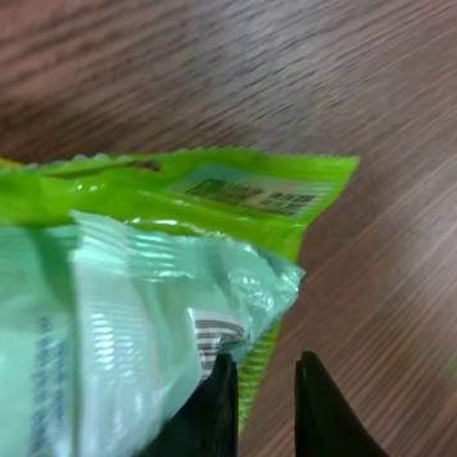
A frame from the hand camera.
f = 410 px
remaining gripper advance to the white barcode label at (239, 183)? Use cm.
Along the tool axis, the white barcode label at (239, 183) sits beyond the tool tip by 2.0 centimetres.
